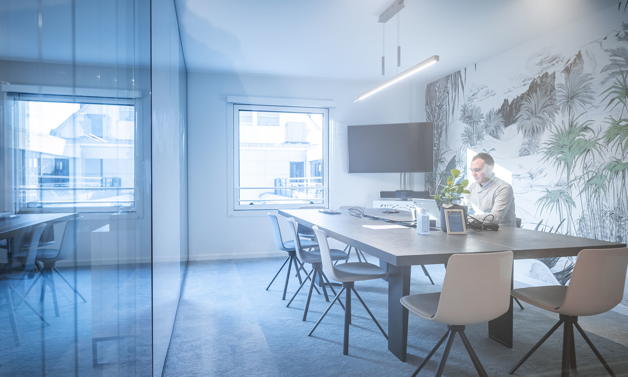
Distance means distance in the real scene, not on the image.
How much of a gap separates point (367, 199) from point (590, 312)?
474 cm

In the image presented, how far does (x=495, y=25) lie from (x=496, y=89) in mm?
1256

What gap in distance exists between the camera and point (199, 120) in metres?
6.08

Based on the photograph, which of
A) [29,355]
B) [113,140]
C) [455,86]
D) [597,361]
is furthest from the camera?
[455,86]

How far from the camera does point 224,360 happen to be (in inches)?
103

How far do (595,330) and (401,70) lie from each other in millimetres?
4276

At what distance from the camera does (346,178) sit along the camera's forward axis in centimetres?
675

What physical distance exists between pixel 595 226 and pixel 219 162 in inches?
201

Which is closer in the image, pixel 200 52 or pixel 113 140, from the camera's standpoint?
pixel 113 140

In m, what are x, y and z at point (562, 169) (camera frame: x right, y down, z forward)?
(2.91, -0.22, 4.43)

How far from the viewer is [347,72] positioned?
6234 mm

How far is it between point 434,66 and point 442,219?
3.62m

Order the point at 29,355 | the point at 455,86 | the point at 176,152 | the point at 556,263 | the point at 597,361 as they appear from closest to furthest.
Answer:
the point at 29,355
the point at 597,361
the point at 176,152
the point at 556,263
the point at 455,86

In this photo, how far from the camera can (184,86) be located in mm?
5434

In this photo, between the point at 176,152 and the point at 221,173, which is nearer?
the point at 176,152

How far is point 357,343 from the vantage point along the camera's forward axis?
2.88m

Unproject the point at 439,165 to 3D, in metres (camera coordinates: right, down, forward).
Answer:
(2.22, -0.41, 6.70)

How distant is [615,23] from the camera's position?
3836 millimetres

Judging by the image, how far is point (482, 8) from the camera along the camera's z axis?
3930mm

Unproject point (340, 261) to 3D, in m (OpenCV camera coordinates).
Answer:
(0.43, 1.19, 6.18)

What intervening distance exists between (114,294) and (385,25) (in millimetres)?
4087

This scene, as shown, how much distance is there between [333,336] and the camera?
3020 mm

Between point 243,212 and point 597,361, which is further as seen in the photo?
point 243,212
